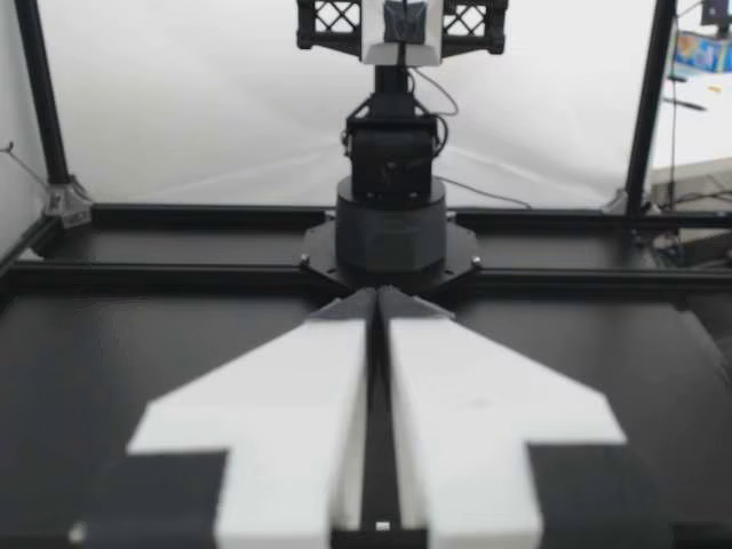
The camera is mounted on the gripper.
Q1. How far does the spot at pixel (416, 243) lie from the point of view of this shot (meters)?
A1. 0.683 meters

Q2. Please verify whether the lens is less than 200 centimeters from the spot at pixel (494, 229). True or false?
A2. true

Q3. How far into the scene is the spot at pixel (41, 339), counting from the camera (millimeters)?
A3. 670 millimeters

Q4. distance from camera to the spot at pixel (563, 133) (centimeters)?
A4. 96.8 centimeters

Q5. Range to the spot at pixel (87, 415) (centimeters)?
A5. 57.0 centimeters

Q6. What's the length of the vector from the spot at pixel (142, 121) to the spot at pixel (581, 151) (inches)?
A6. 23.2 inches

